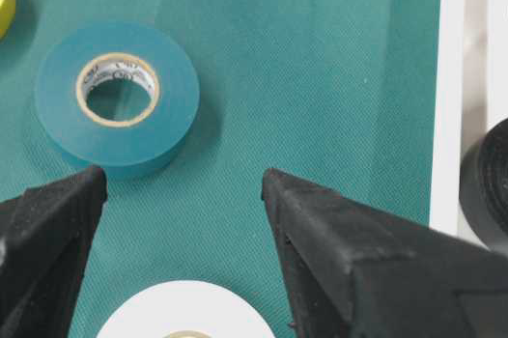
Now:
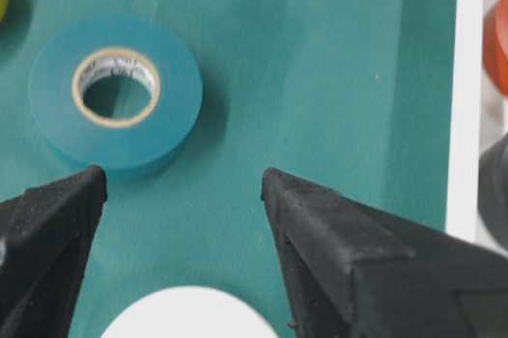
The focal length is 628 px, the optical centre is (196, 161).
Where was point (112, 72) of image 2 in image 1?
[114, 76]
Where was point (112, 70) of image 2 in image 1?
[114, 73]
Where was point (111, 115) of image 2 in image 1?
[113, 116]
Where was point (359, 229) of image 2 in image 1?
on the gripper
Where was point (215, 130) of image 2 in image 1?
[212, 132]
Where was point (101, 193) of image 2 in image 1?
on the gripper
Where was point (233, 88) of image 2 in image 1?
[228, 91]
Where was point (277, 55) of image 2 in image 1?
[271, 60]
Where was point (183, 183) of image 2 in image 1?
[181, 182]
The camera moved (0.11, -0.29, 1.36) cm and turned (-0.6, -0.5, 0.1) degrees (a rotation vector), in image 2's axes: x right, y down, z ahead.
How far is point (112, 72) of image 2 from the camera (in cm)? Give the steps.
Match in image 1: (114, 76)
Lens distortion: small
With the camera's turn undone = (114, 76) rotated by (0.6, 0.5, -0.1) degrees = (119, 70)
Shift in x = 119 - 112 = 7 px, too small to triangulate
Depth by eye: about 27.7 cm
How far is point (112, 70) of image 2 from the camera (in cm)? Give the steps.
Match in image 1: (114, 73)
Lens distortion: small
With the camera's turn undone = (114, 73) rotated by (0.6, 0.5, -0.1) degrees = (119, 67)
Shift in x = 119 - 112 = 7 px, too small to triangulate
Depth by eye: about 27.6 cm
